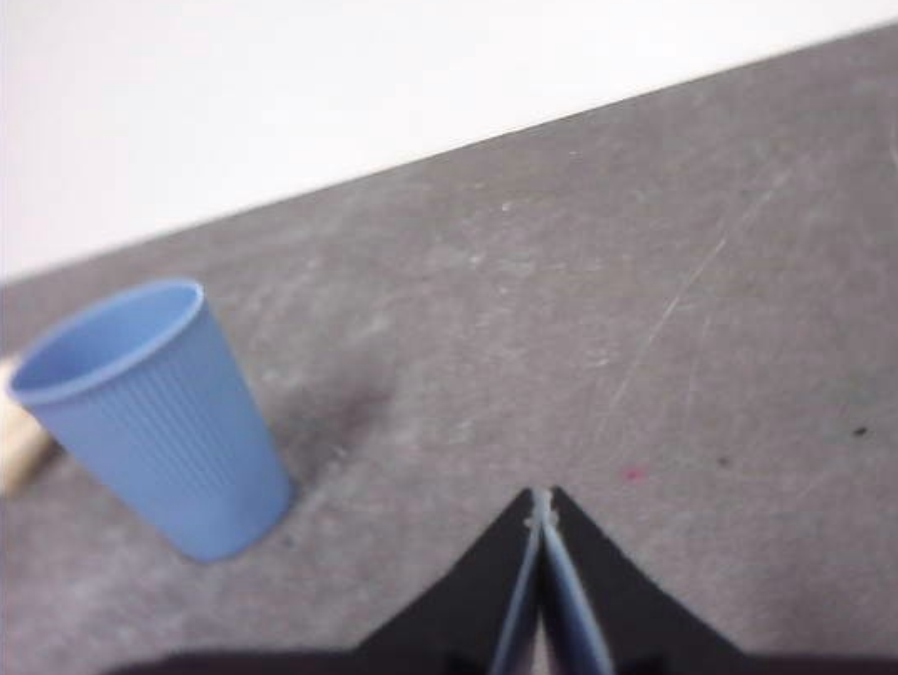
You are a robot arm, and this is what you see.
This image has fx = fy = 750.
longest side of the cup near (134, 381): 12.5 centimeters
